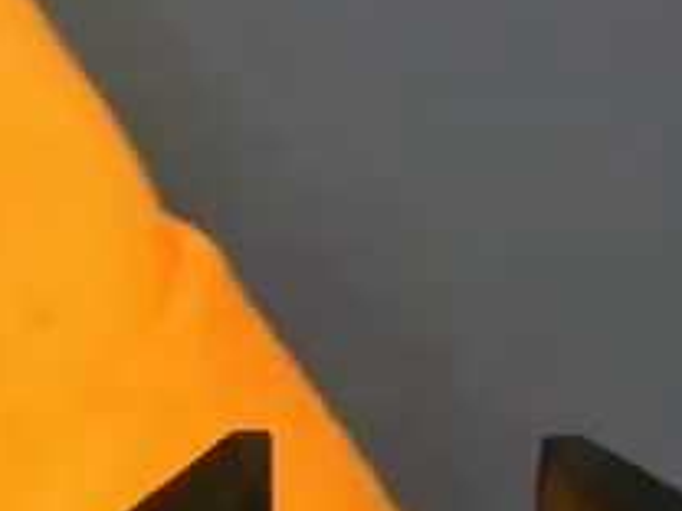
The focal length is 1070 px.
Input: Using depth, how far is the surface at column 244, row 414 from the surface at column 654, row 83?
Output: 9.5 centimeters.
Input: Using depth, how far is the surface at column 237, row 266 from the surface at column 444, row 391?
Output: 4.6 centimeters.
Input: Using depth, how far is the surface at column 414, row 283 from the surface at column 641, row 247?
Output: 3.9 centimeters.
